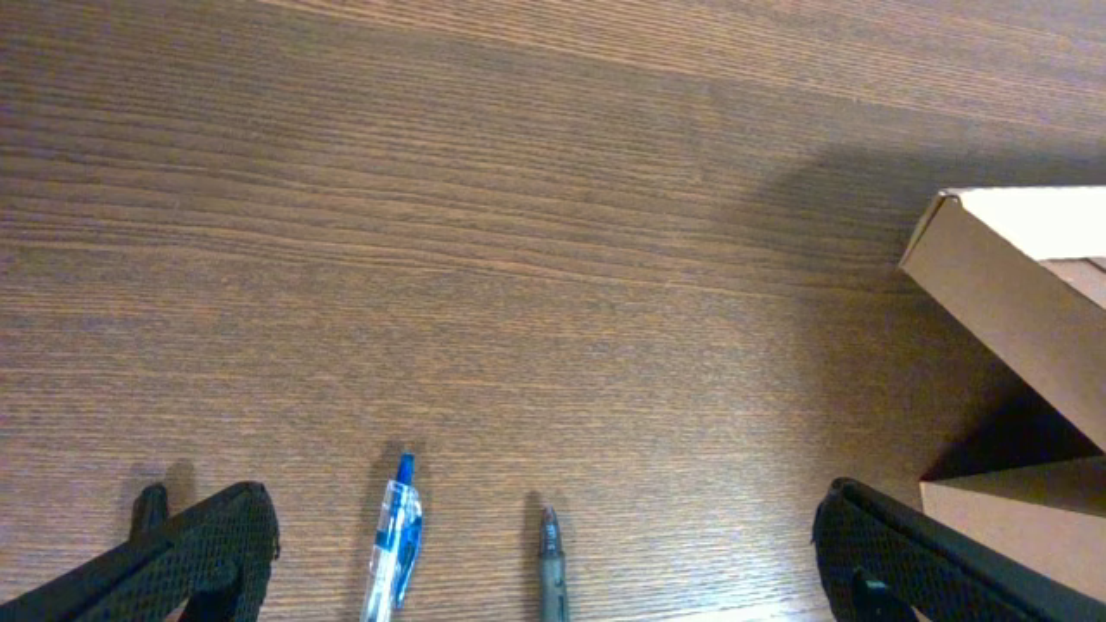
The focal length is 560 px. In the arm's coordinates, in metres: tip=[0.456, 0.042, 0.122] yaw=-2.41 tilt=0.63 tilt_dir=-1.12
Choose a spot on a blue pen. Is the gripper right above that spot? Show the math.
Blue pen: pixel (398, 546)
Where the gripper would land: (486, 446)
Gap right in the image ~ -0.032 m
Gap up in the image ~ -0.036 m
Image right, in the arm's axes = (cos(yaw), sin(yaw)) = (cos(-2.41), sin(-2.41)) = (-0.744, -0.668)
Image up, in the arm's axes = (-sin(yaw), cos(yaw)) = (0.668, -0.744)
Move = gap right * image right + gap up * image up = -0.032 * (-0.744, -0.668) + (-0.036) * (0.668, -0.744) = (0.000, 0.048) m
New position = tip + move = (0.456, 0.042) + (0.000, 0.048) = (0.456, 0.090) m
Distance to move = sqrt(0.000**2 + 0.048**2) = 0.048 m
Lined up (within 0.02 m)? 0.048 >= 0.02, so no
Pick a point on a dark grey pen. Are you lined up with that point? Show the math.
Dark grey pen: pixel (550, 558)
Where the gripper would land: (486, 446)
Gap right in the image ~ 0.025 m
Gap up in the image ~ -0.043 m
Image right, in the arm's axes = (cos(yaw), sin(yaw)) = (cos(-2.41), sin(-2.41)) = (-0.744, -0.668)
Image up, in the arm's axes = (-sin(yaw), cos(yaw)) = (0.668, -0.744)
Move = gap right * image right + gap up * image up = 0.025 * (-0.744, -0.668) + (-0.043) * (0.668, -0.744) = (-0.047, 0.015) m
New position = tip + move = (0.456, 0.042) + (-0.047, 0.015) = (0.409, 0.057) m
Distance to move = sqrt((-0.047)**2 + 0.015**2) = 0.049 m
Lined up (within 0.02 m)? 0.049 >= 0.02, so no
